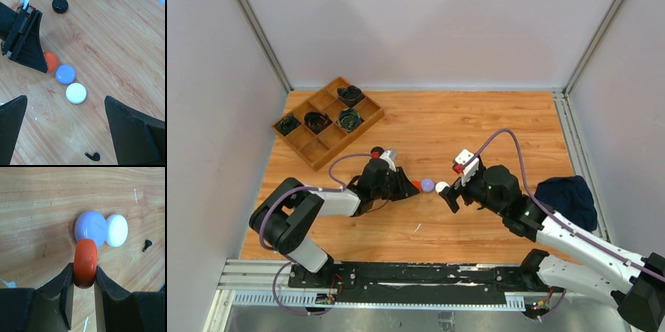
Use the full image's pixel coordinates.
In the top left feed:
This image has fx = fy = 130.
Q: How far would the fingers have to move in a straight line to touch the black case at (60, 5)? Use m. A rough figure will do.
A: About 0.34 m
